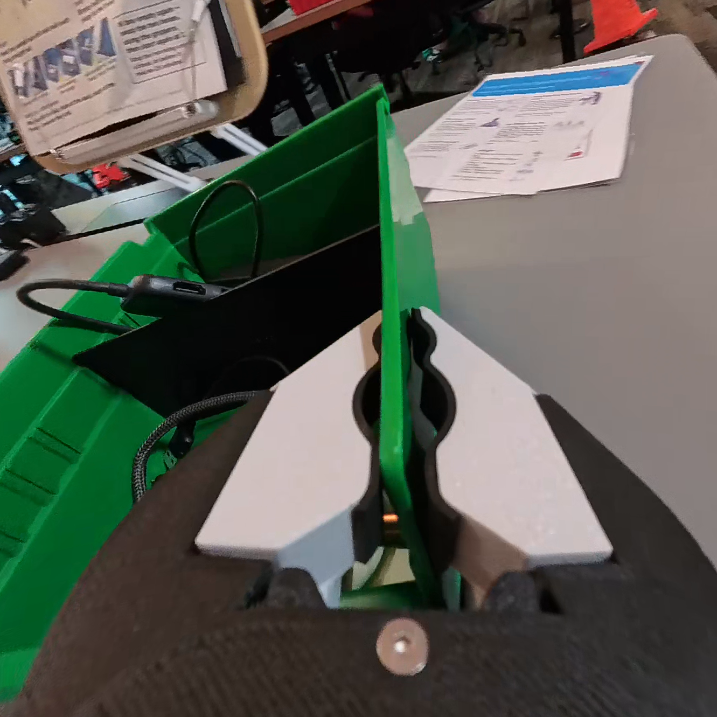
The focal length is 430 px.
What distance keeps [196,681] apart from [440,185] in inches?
17.82

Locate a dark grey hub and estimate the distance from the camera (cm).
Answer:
[174, 291], 24.1 cm

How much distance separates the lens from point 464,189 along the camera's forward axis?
16.24 inches

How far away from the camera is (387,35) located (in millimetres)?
1961

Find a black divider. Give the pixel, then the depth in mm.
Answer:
(253, 334), 244 mm

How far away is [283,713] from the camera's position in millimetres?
47

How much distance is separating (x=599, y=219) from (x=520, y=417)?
294 mm

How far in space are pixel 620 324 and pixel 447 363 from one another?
19.5 centimetres

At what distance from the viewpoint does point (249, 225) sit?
1.132 feet

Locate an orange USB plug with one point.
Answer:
[389,517]

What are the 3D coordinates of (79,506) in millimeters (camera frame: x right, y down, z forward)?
(-134, 72, 234)

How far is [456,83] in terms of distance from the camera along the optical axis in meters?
2.802

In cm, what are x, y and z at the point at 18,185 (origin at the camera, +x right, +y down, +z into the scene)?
(-220.4, -116.3, 312.0)

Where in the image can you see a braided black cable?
(172, 422)

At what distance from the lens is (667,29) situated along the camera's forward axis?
84.14 inches

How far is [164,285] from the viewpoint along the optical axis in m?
0.238

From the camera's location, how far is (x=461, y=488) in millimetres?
72

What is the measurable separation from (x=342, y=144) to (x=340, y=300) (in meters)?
0.138
